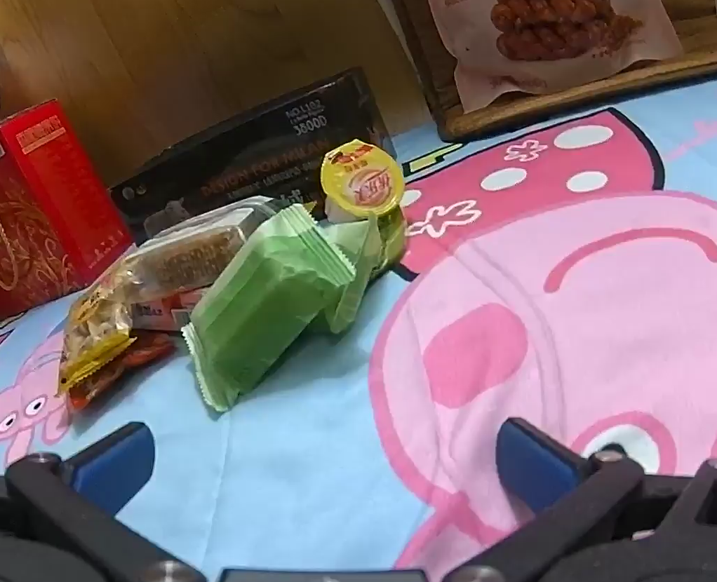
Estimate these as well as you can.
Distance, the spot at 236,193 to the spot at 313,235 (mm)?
Close to 157 mm.
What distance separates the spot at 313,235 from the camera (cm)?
Estimated at 22.3 cm.
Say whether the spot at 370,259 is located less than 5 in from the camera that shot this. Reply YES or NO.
NO
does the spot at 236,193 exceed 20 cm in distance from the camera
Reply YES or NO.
YES
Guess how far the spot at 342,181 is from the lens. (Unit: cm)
Estimated at 28.4 cm.
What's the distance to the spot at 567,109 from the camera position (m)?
The spot at 567,109 sits about 0.352 m away.
